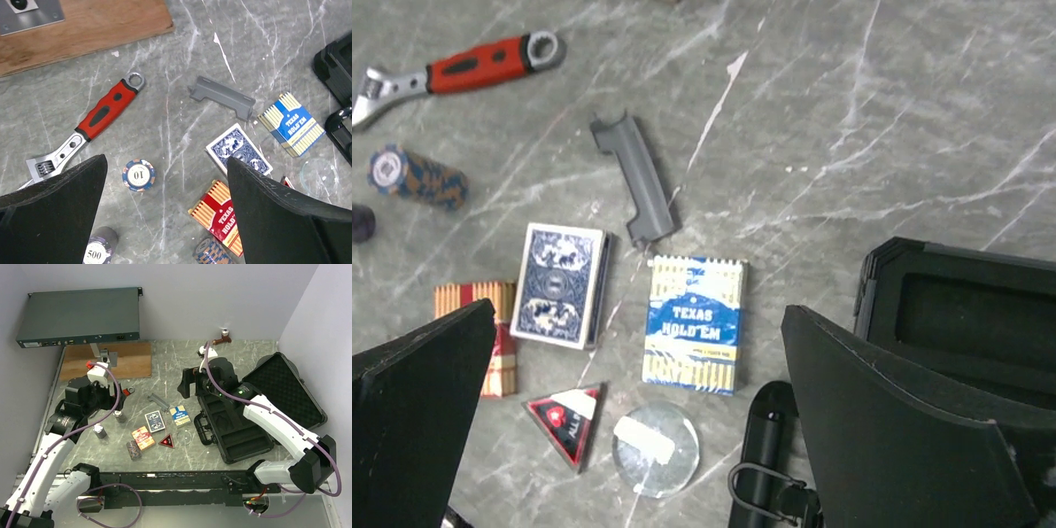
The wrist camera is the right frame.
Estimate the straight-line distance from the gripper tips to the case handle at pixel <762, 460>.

Approximately 216 mm.

